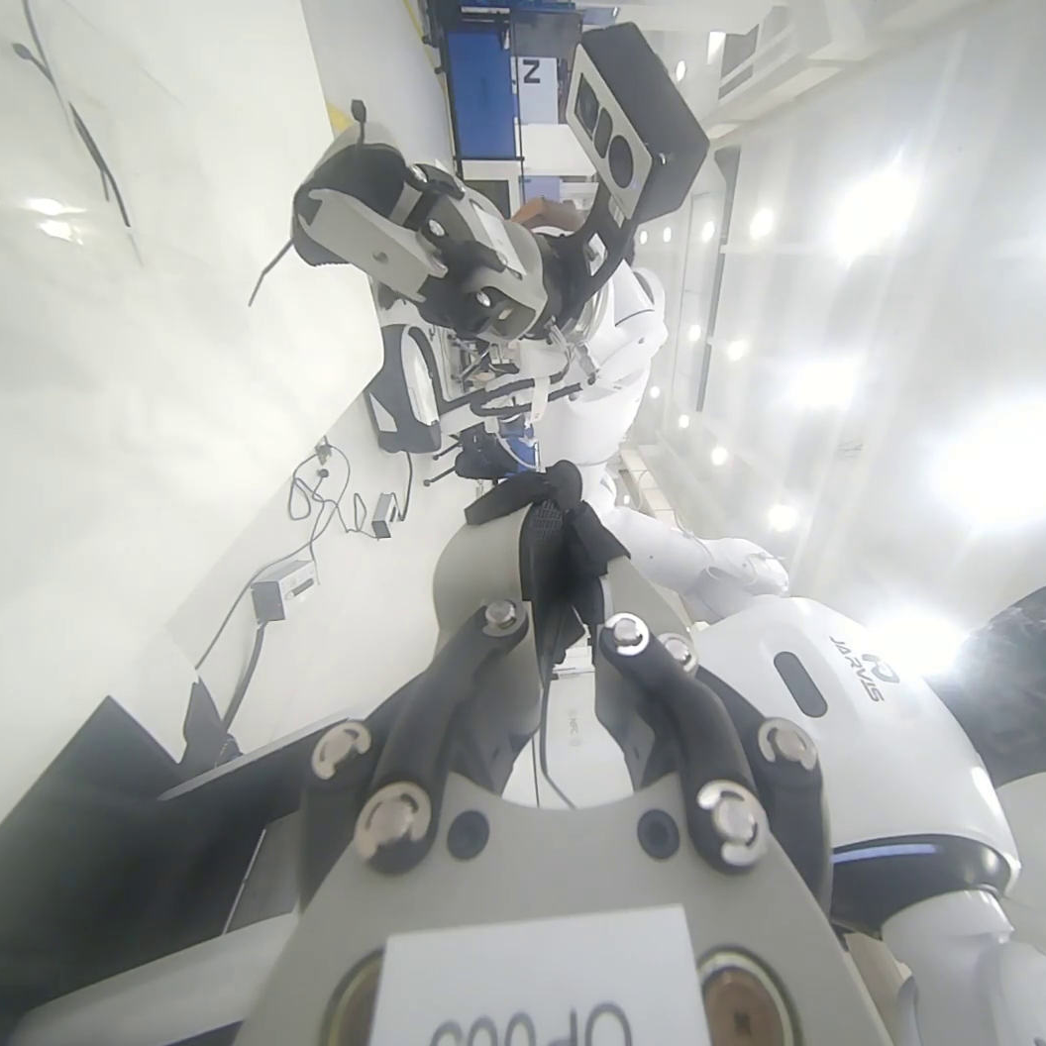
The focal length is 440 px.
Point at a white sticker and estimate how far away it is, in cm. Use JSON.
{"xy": [614, 979], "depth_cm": 4.7}
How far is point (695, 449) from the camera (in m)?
6.20
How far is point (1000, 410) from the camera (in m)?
3.30
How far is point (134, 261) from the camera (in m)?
0.27
